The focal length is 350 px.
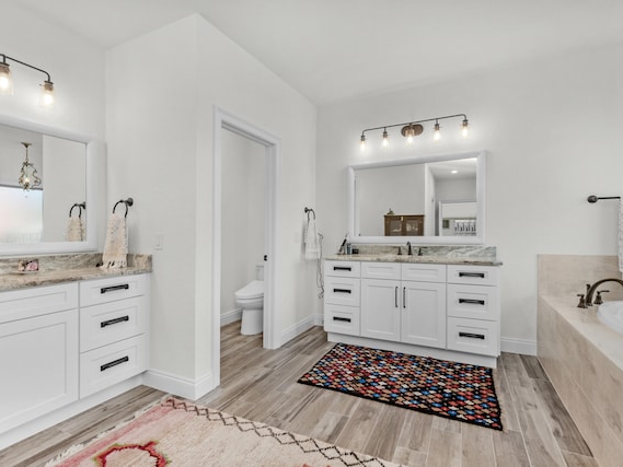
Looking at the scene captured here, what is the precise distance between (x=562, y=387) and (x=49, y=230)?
360 cm

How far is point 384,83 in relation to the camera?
11.6ft

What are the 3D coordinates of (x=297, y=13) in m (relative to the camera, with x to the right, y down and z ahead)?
(-0.10, -1.53, 2.39)

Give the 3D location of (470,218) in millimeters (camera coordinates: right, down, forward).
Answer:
(1531, -148, 3402)

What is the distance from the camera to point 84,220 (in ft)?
8.37

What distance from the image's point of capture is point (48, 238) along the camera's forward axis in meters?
2.34

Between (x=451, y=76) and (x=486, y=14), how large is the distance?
95cm

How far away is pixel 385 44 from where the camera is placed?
281 centimetres

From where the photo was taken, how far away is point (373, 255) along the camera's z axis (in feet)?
12.2

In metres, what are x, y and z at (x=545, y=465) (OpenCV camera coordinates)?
(1.11, 1.10, 1.68)

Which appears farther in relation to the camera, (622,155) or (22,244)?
(622,155)

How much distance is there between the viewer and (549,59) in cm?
312

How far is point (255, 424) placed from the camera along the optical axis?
1.97 metres

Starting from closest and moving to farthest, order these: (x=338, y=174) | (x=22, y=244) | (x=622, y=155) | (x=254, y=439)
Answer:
1. (x=254, y=439)
2. (x=22, y=244)
3. (x=622, y=155)
4. (x=338, y=174)

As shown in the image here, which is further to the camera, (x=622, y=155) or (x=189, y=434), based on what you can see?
(x=622, y=155)

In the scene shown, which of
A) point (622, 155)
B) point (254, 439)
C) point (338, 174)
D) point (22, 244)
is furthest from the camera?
point (338, 174)

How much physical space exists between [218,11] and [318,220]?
2.35 m

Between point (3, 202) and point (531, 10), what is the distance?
12.2 ft

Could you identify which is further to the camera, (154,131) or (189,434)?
(154,131)

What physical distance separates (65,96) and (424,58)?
2880 millimetres

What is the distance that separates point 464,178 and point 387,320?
1578mm

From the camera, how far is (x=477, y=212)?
3363 millimetres

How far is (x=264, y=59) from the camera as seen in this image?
9.88 ft
